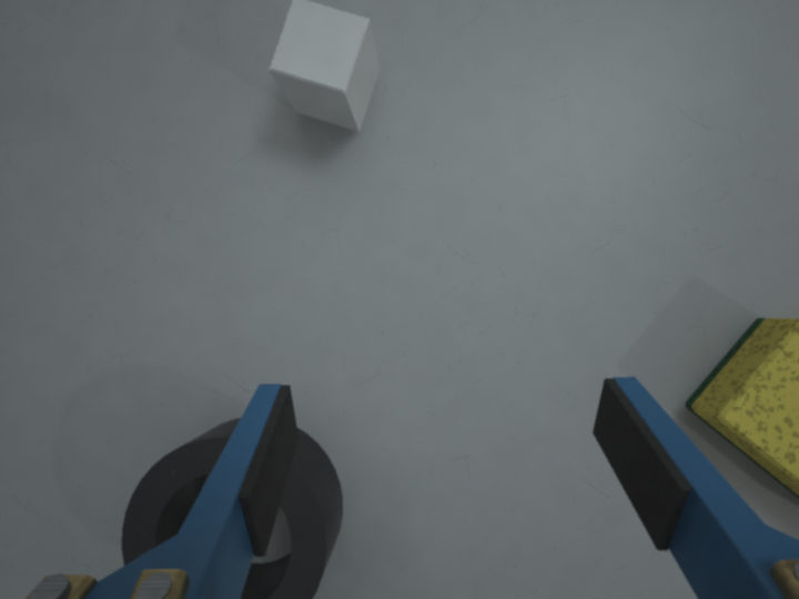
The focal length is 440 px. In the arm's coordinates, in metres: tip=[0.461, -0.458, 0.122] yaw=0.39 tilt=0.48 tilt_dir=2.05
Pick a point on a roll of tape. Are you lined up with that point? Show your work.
Roll of tape: at (300, 504)
Where the gripper would land: (433, 349)
Error right in the image ≈ -0.074 m
Error up in the image ≈ -0.078 m
Image right, in the arm's axes = (cos(yaw), sin(yaw)) = (cos(0.39), sin(0.39)) = (0.925, 0.380)
Image up, in the arm's axes = (-sin(yaw), cos(yaw)) = (-0.380, 0.925)
Move = error right × image right + error up × image up = -0.074 × (0.925, 0.380) + (-0.078) × (-0.380, 0.925) = (-0.039, -0.100) m
New position = tip + move = (0.461, -0.458) + (-0.039, -0.100) = (0.422, -0.558) m
Length of the move = √((-0.039)² + (-0.100)²) = 0.107 m
Lined up (within 0.02 m)? 0.107 ≥ 0.02, so no
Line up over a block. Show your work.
Block: at (326, 63)
Where the gripper would land: (433, 349)
Error right in the image ≈ -0.055 m
Error up in the image ≈ 0.159 m
Image right, in the arm's axes = (cos(yaw), sin(yaw)) = (cos(0.39), sin(0.39)) = (0.925, 0.380)
Image up, in the arm's axes = (-sin(yaw), cos(yaw)) = (-0.380, 0.925)
Move = error right × image right + error up × image up = -0.055 × (0.925, 0.380) + 0.159 × (-0.380, 0.925) = (-0.111, 0.126) m
New position = tip + move = (0.461, -0.458) + (-0.111, 0.126) = (0.350, -0.332) m
Length of the move = √((-0.111)² + 0.126²) = 0.168 m
Lined up before the move (within 0.02 m)? 0.168 ≥ 0.02, so no
